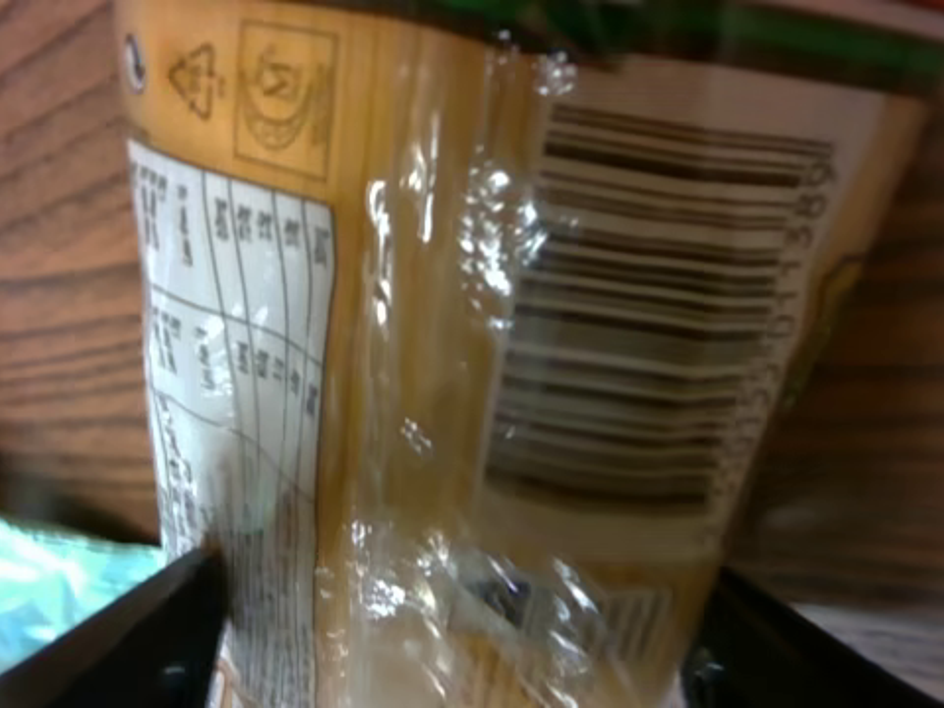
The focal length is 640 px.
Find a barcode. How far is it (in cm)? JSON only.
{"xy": [681, 205], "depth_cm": 4.9}
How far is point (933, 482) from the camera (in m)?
0.08
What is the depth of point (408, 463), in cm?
6.2
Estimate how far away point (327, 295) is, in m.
0.06
